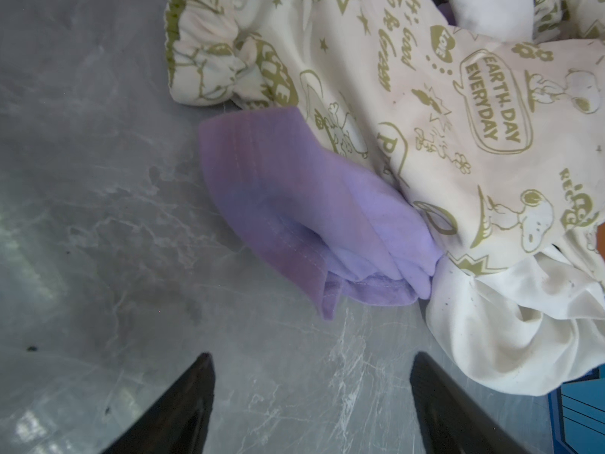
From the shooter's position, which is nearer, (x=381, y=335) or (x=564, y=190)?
(x=564, y=190)

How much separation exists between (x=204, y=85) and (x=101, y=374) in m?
0.122

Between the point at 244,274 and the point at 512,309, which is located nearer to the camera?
the point at 244,274

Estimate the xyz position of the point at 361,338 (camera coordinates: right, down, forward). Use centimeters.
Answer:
(4.7, 8.3, 20.2)

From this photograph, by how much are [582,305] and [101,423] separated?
0.953 feet

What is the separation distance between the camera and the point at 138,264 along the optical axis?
11.8 centimetres

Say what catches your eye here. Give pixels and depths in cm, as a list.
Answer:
- cloth [295,204]: 10.9 cm
- table [79,197]: 10.7 cm

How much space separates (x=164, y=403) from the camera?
0.236 feet

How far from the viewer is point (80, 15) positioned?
0.345ft

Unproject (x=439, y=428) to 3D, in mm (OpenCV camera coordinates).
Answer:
(43, 59, 78)

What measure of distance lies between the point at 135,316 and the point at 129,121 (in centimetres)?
8.1

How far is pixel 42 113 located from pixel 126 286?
69mm

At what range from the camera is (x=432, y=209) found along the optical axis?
0.145 m

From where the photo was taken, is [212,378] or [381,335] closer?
[212,378]

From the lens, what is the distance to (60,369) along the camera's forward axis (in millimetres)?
105

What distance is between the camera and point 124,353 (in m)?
0.117

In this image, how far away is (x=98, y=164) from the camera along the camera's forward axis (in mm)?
110

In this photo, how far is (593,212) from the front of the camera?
0.158 meters
